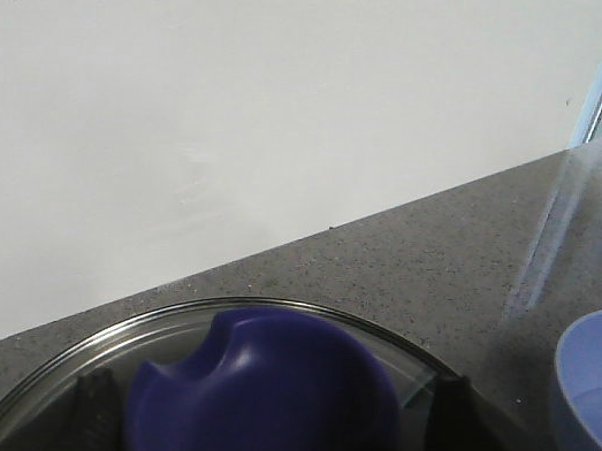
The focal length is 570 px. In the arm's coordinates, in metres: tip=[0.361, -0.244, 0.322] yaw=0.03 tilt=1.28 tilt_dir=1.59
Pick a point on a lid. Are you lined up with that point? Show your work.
Lid: pixel (164, 329)
Spot straight below the gripper: (275, 443)
Gap right in the image ≈ -0.038 m
Gap up in the image ≈ 0.074 m
Image right, in the arm's axes = (cos(yaw), sin(yaw)) = (cos(0.03), sin(0.03)) = (1.000, 0.030)
Image up, in the arm's axes = (-sin(yaw), cos(yaw)) = (-0.030, 1.000)
Move = gap right × image right + gap up × image up = -0.038 × (1.000, 0.030) + 0.074 × (-0.030, 1.000) = (-0.040, 0.073) m
Goal = tip + move = (0.361, -0.244) + (-0.040, 0.073) = (0.321, -0.171) m
Distance to move = √((-0.040)² + 0.073²) = 0.083 m
Lined up (within 0.02 m)? 0.083 ≥ 0.02, so no
